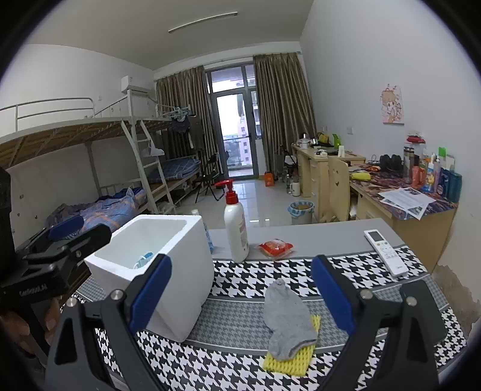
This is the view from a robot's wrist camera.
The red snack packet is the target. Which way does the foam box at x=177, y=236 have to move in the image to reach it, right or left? right
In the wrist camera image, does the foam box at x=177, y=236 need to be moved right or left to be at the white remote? right
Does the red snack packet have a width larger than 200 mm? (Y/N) N
